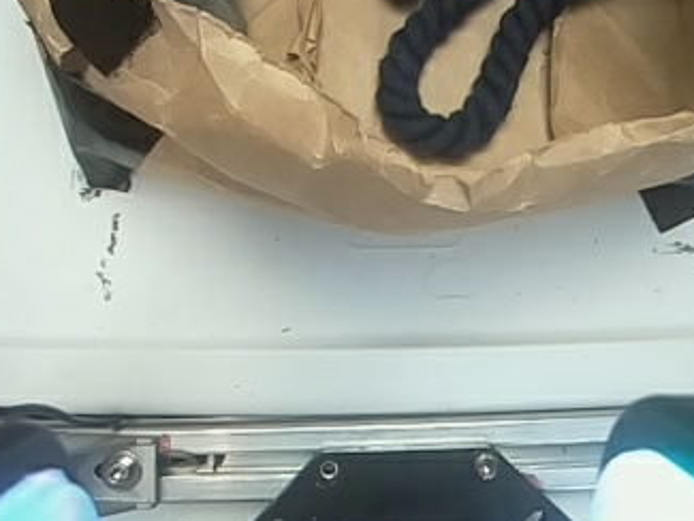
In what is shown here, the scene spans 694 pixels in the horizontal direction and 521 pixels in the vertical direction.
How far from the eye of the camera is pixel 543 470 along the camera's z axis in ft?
0.920

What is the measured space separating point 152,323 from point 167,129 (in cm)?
12.0

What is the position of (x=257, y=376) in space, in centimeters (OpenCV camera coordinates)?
(-3.6, 4.7, 28.4)

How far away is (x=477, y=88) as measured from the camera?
11.24 inches

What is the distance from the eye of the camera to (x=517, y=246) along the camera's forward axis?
288mm

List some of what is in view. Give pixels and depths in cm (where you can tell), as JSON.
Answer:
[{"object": "rolled-down brown paper bag", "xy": [308, 154], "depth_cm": 16.6}, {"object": "white plastic lid", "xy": [374, 291], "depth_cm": 28.6}, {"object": "navy blue rope", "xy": [511, 24]}]

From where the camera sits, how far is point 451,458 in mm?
269

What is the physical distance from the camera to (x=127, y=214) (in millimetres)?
285

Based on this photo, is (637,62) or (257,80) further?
(637,62)

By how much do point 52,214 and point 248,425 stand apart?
0.118 meters

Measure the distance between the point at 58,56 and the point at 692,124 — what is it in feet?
0.530

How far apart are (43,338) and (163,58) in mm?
159

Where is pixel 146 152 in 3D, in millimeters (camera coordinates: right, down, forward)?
(-68, -36, 236)

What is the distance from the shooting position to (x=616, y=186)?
0.578 feet

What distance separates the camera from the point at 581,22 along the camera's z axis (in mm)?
286

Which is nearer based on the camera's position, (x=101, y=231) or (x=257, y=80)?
(x=257, y=80)

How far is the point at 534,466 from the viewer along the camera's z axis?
28.1 centimetres
